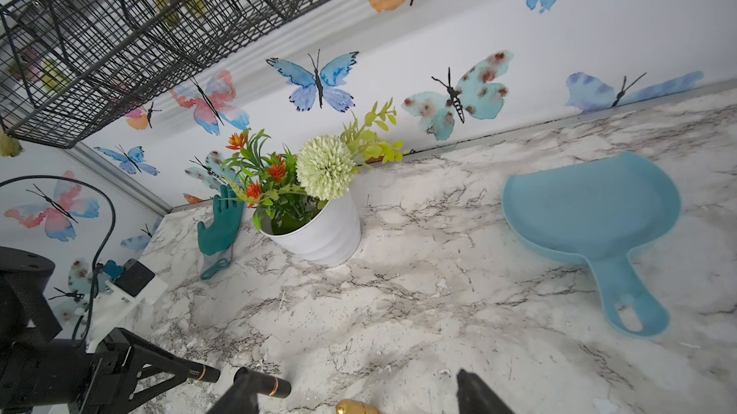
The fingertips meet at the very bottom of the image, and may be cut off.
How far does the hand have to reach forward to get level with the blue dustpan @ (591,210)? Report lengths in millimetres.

211 mm.

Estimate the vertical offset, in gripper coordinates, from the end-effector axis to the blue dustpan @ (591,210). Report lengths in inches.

Down 0.9 in.

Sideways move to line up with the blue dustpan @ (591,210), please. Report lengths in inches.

Right 9.9 in.

